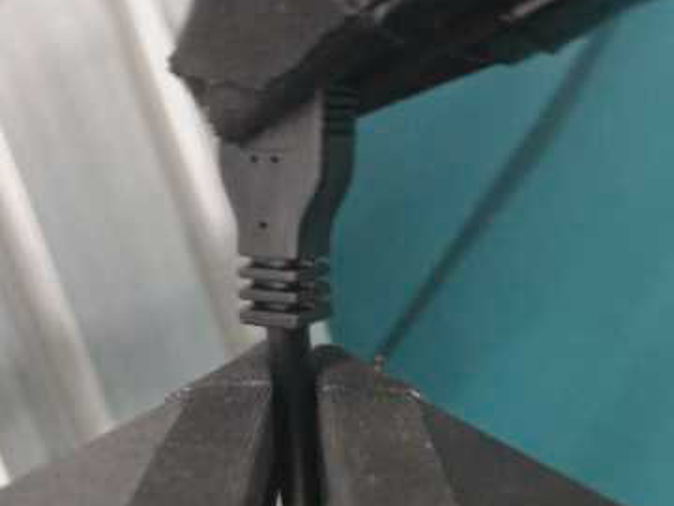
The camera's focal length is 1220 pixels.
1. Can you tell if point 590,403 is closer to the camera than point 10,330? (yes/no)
no
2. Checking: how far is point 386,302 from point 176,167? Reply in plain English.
About 6.6 cm.
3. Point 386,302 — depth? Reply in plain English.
Close to 24.0 cm.
